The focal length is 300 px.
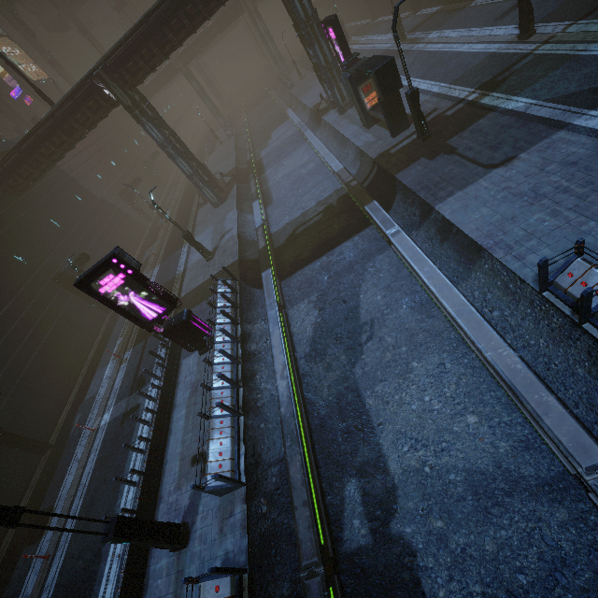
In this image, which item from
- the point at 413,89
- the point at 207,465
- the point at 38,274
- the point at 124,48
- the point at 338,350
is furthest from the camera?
the point at 38,274

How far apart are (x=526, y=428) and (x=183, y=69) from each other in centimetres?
6445

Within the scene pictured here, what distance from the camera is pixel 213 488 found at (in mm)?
9008

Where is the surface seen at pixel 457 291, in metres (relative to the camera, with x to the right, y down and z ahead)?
(5.16, -0.23, 9.73)

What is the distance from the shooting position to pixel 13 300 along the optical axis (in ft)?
66.7

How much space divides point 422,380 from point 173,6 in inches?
1010

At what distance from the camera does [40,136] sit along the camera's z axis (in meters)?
21.7

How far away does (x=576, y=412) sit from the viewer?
6965 millimetres

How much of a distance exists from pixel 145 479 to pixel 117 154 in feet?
152

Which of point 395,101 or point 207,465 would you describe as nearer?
point 207,465

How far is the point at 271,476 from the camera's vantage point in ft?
31.9

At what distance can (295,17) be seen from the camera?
68.6 feet

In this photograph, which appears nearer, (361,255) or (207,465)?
(207,465)

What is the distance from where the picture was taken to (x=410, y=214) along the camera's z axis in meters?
13.9

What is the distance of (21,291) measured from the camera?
831 inches

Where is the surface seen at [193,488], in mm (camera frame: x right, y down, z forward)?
(-3060, 5507, 8703)

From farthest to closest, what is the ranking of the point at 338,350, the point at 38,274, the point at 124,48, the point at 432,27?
the point at 432,27 → the point at 38,274 → the point at 124,48 → the point at 338,350

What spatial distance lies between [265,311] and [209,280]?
5.77m

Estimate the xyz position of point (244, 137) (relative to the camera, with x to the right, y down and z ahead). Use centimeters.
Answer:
(-768, -2264, 4200)

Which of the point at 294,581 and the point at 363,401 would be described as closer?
the point at 294,581

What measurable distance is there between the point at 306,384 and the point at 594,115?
14.2m

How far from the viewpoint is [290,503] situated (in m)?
9.15

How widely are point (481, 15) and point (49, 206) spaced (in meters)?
38.1
